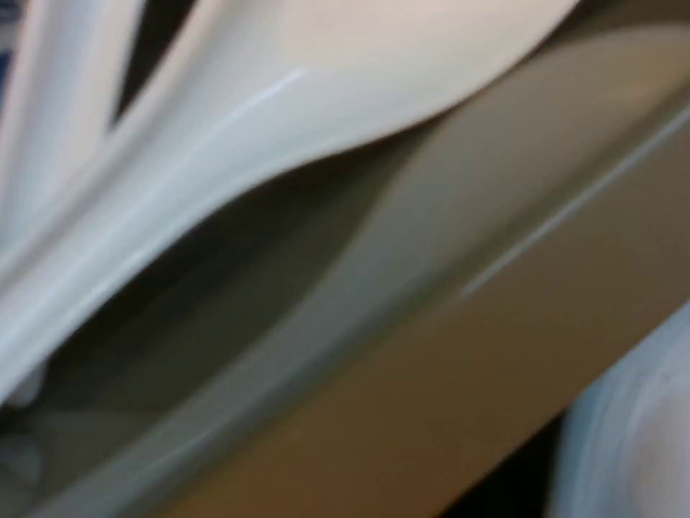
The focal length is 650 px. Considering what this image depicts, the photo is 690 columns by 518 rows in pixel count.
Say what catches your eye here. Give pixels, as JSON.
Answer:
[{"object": "white spoon", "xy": [184, 165]}]

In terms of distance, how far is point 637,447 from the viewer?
0.434ft

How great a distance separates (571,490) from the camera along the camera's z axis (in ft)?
0.416

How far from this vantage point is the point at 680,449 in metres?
0.133

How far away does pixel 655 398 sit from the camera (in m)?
0.132

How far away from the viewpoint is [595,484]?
12.9 centimetres

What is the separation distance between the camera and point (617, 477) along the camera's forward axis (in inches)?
5.16

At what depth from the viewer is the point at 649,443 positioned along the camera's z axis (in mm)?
132

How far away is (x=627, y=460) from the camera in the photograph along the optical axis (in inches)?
5.18
